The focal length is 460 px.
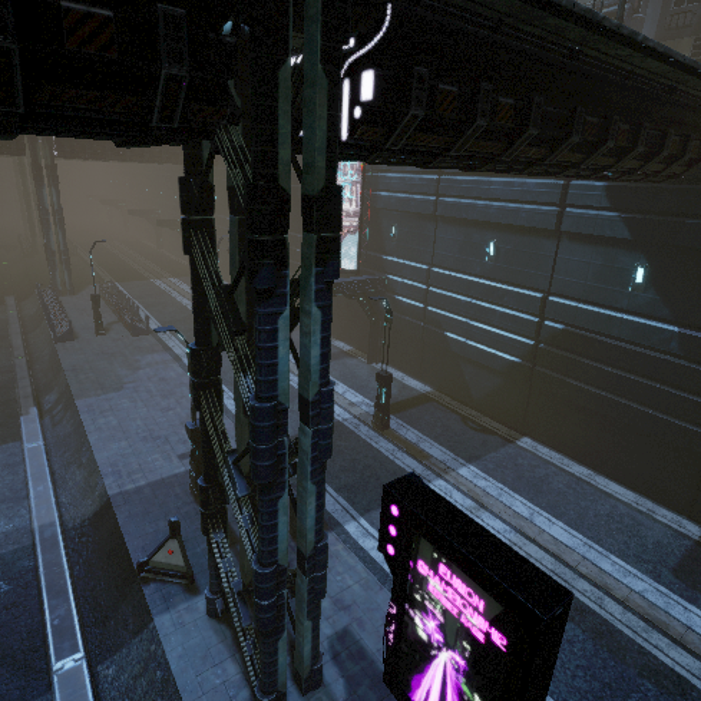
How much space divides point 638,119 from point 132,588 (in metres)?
16.3

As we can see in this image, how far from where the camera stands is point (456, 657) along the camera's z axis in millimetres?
5630

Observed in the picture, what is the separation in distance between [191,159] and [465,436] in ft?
49.9

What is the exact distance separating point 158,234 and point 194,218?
2136 inches

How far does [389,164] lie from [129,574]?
11950mm

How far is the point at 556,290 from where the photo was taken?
17.0 m

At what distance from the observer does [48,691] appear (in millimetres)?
10265

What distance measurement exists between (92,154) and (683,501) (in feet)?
131

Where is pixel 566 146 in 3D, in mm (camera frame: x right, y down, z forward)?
(4008, -3788, 8376)

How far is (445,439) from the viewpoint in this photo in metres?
18.7

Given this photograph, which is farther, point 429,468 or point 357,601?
point 429,468

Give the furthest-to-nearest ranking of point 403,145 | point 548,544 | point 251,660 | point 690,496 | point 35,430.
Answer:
point 35,430, point 690,496, point 548,544, point 251,660, point 403,145

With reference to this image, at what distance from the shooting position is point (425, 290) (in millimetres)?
22114

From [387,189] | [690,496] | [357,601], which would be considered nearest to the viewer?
[357,601]

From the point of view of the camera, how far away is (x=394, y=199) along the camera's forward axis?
22.6 metres

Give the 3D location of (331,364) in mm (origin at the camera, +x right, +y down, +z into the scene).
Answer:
(-1032, 729, 25194)

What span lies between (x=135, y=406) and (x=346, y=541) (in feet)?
38.2

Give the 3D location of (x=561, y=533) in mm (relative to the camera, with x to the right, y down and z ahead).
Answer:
(6291, 5446, 14058)

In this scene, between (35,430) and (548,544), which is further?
(35,430)

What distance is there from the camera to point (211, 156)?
6.65 meters

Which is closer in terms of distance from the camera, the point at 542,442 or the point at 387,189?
the point at 542,442

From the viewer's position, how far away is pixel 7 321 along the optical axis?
3015 cm

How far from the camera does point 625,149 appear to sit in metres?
9.85
